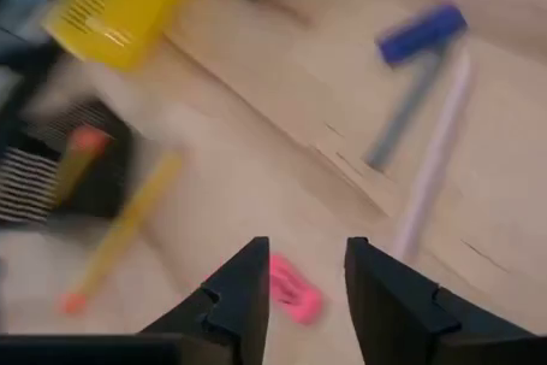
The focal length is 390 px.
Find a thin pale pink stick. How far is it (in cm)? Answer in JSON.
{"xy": [428, 181], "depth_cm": 21.3}
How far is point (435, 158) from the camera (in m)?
0.214
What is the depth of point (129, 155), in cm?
35.6
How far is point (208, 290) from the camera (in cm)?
7.3
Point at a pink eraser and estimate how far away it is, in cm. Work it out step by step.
Pixel: (295, 293)
Edge pixels: (277, 302), (302, 277)
Size in pixels = √((302 − 277)² + (302 − 277)²) = 35 px
Physical size ≈ 2.0 cm
Distance from the camera = focal length × physical size ÷ size in pixels = 390 × 2.0 ÷ 35 = 22.3 cm
